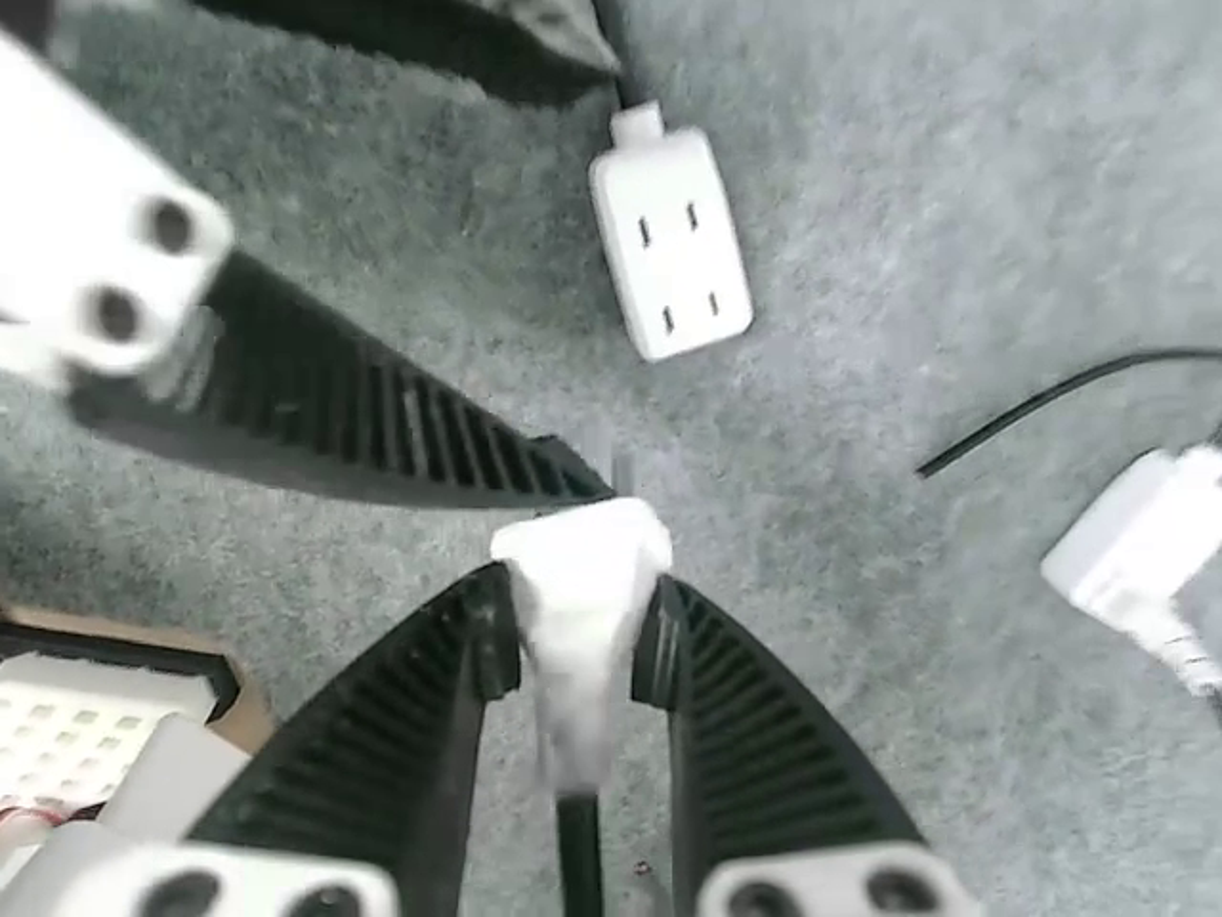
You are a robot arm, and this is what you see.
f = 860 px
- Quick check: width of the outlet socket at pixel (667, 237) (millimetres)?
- around 31 mm
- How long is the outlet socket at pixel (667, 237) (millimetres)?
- around 58 mm
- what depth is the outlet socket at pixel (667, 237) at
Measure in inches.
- around 8.0 in
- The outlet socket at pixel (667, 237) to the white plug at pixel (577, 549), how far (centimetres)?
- around 11.2 cm
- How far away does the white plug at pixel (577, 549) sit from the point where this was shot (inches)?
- around 4.5 in
